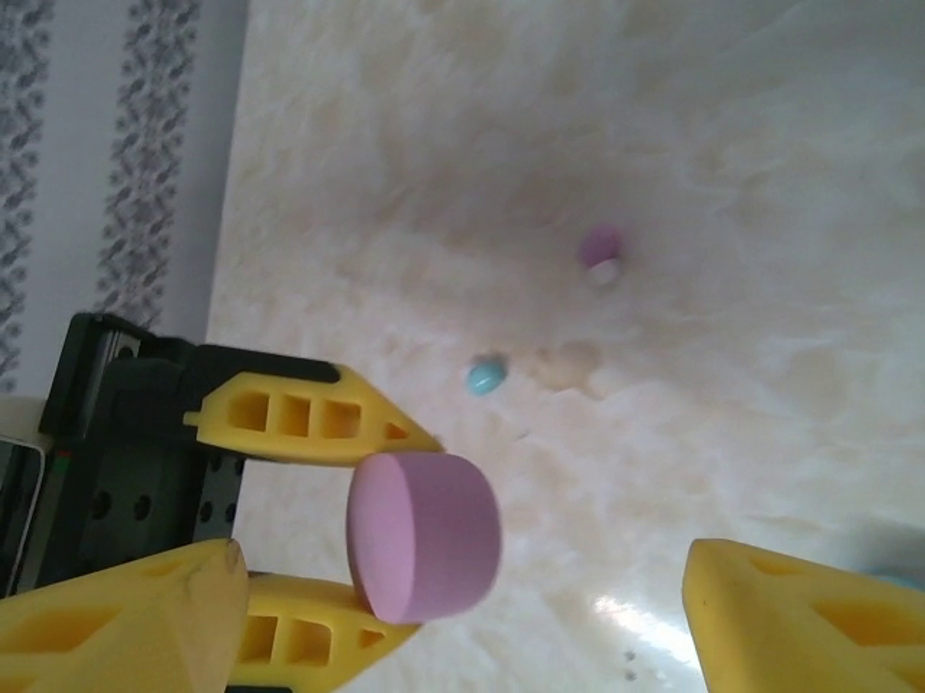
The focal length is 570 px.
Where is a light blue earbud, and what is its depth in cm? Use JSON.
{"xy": [486, 377], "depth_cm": 30.5}
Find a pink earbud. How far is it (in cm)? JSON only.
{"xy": [603, 250], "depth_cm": 25.8}
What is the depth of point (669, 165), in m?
0.24
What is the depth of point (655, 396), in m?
0.24
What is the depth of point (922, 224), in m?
0.18
